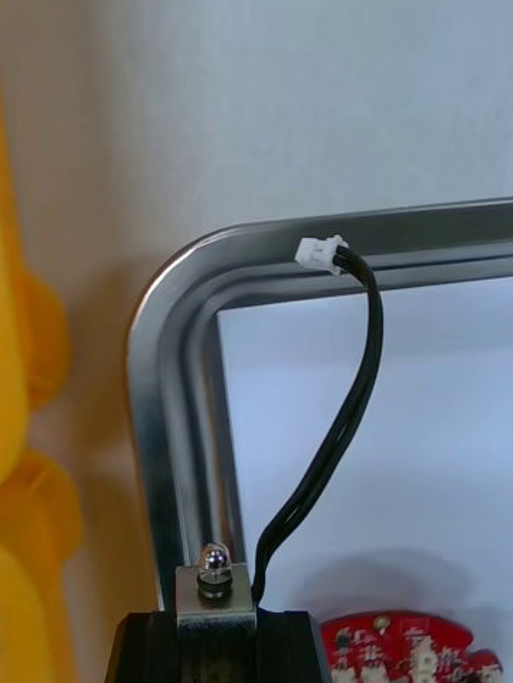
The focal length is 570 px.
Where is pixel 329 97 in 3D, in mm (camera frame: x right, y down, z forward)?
(22, -74, 176)

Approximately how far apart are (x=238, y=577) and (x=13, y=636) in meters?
0.069

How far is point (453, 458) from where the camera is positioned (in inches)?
7.82

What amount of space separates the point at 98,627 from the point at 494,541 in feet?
0.485

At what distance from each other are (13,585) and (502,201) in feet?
0.516

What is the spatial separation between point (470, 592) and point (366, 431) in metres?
0.076

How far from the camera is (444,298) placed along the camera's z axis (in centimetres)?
18.9

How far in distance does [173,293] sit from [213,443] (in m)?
0.059

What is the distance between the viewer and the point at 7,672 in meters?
0.132

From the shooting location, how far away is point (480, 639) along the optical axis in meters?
0.213

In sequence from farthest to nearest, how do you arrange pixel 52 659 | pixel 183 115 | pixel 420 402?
pixel 420 402, pixel 183 115, pixel 52 659

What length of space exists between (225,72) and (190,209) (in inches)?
1.64

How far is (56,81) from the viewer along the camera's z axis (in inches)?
6.66

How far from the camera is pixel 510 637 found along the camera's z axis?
0.214 meters

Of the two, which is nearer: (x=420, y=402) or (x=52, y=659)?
(x=52, y=659)

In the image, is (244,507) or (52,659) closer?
(52,659)

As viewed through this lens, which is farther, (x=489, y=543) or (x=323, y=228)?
(x=489, y=543)

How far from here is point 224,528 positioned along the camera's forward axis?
193 mm

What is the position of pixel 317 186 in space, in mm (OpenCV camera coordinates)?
(19, -48, 180)

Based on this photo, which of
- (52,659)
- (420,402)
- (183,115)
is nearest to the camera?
(52,659)

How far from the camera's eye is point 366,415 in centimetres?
19.3

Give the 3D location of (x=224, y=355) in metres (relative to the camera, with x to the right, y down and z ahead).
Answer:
(-0.011, 0.005, 0.186)

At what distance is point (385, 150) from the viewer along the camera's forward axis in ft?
0.591
